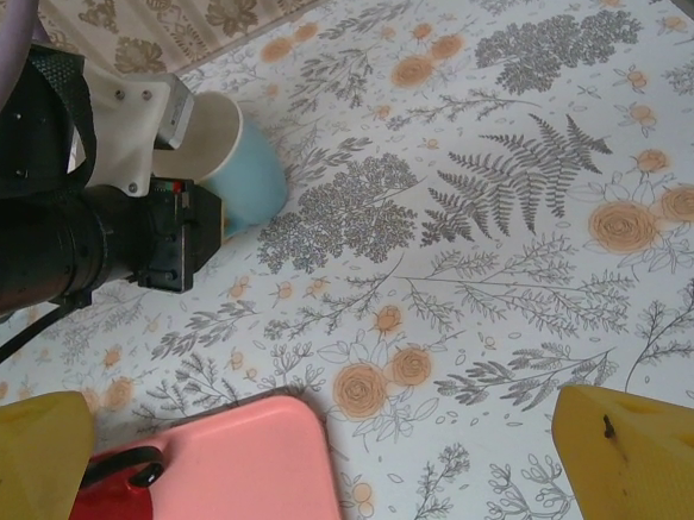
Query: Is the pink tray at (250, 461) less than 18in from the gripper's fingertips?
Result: Yes.
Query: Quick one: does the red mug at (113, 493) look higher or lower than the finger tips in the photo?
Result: Lower.
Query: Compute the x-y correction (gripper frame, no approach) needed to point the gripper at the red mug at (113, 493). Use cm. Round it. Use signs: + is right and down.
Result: (-14, 23)
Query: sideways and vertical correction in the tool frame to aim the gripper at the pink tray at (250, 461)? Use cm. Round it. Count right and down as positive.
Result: (-5, 22)
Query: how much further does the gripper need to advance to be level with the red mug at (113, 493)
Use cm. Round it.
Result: 15
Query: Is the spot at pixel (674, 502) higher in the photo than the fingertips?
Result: No.
